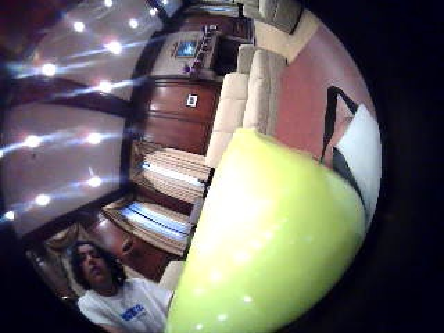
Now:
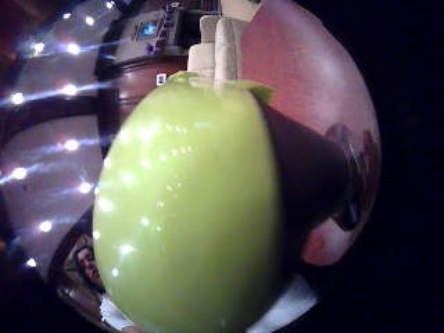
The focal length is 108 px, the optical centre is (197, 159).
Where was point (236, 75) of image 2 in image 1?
[268, 111]
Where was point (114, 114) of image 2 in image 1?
[141, 122]
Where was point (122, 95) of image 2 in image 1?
[153, 106]
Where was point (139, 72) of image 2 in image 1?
[172, 89]
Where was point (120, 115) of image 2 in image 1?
[146, 124]
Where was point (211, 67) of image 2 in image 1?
[244, 98]
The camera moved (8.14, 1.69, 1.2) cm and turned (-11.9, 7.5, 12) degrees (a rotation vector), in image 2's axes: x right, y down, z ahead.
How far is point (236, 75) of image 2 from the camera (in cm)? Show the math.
In image 1: (268, 111)
Lens distortion: too large to triangulate
Depth: about 79.5 cm
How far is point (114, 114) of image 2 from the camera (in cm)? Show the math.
In image 1: (141, 122)
Lens distortion: too large to triangulate
Depth: about 285.0 cm
